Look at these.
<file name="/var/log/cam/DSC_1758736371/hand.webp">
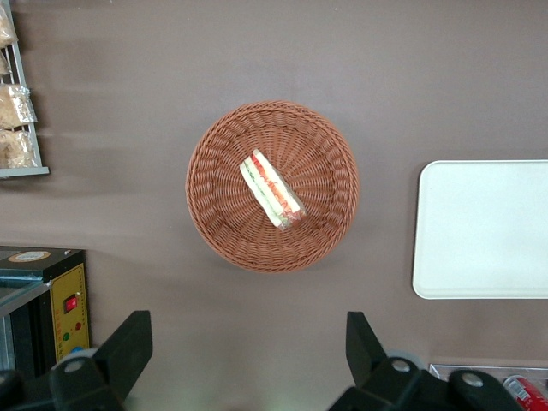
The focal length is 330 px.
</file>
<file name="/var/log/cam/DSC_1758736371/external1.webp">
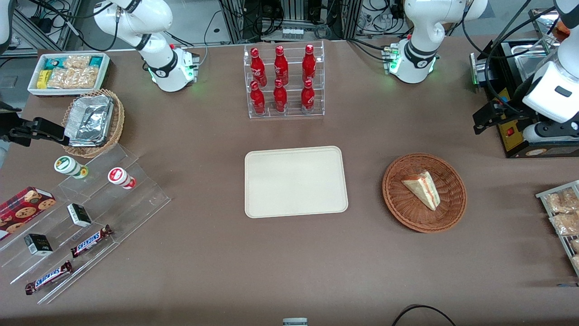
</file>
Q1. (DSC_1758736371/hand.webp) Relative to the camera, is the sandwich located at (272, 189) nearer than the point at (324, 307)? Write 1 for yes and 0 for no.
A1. 1

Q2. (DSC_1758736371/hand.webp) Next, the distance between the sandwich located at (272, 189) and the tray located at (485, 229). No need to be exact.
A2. 16 in.

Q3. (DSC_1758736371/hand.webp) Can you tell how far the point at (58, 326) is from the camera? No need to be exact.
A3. 22 in.

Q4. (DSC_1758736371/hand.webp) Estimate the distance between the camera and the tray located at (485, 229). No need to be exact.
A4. 24 in.

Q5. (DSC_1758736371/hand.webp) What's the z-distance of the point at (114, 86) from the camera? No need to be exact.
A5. 23 in.

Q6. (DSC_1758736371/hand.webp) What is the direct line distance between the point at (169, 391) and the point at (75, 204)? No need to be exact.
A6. 17 in.

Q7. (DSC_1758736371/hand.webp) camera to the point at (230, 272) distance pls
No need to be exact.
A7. 25 in.

